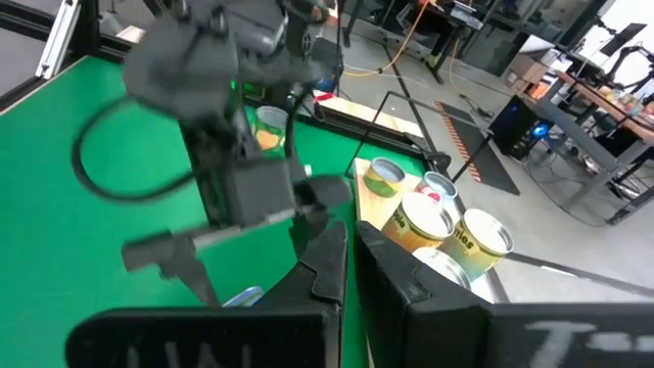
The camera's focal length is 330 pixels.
sensor-to-surface at 517,226 distance: 245 centimetres
the surface at 647,71 observed depth: 309 centimetres
the surface at 604,169 distance from viewpoint: 279 centimetres
nearer to lens (the surface at 603,226 / the surface at 117,147): The surface at 117,147
the surface at 17,317 camera depth: 30 centimetres
the surface at 391,350 depth from viewpoint: 7 centimetres
